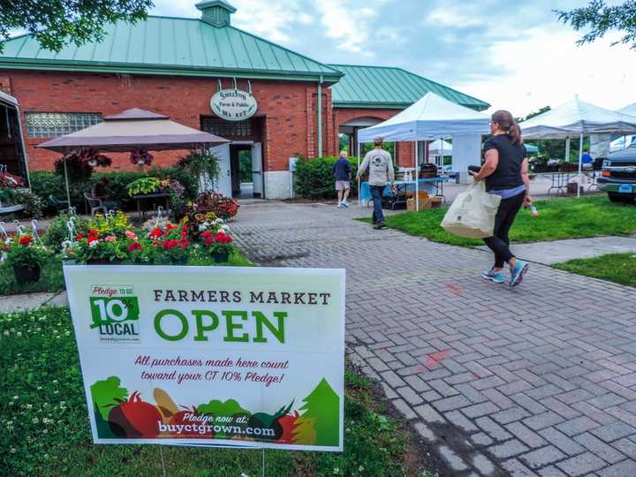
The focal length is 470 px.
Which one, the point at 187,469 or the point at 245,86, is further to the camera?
the point at 245,86

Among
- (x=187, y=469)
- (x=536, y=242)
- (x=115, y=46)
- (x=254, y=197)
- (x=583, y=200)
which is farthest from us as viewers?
(x=254, y=197)

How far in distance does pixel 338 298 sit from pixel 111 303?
0.97 meters

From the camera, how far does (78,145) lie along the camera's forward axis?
962cm

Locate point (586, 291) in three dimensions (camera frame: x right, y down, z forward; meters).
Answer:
(3.07, 0.61, 5.35)

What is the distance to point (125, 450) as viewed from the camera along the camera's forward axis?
2705 mm

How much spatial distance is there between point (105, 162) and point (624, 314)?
1120 centimetres

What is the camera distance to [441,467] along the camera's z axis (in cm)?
249

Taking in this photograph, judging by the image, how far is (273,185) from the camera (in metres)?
18.9

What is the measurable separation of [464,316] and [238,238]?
5.90 metres

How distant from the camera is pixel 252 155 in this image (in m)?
20.2

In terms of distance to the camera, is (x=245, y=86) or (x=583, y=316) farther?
(x=245, y=86)

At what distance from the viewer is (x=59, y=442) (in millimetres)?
2773

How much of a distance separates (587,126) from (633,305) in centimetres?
1216

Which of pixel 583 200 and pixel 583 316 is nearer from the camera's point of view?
pixel 583 316

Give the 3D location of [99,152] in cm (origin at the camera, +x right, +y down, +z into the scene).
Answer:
(-556, -219, 1193)

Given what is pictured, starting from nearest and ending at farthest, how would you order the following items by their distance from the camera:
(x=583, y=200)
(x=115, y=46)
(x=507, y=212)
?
(x=507, y=212) < (x=583, y=200) < (x=115, y=46)

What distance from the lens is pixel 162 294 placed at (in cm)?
199

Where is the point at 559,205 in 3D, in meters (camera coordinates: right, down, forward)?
(6.56, -0.90, 12.73)

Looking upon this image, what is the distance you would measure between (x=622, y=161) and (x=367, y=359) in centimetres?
1148

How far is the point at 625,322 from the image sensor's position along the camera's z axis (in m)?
4.38

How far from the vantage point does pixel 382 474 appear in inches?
95.0

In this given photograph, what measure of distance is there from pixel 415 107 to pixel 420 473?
1188 centimetres
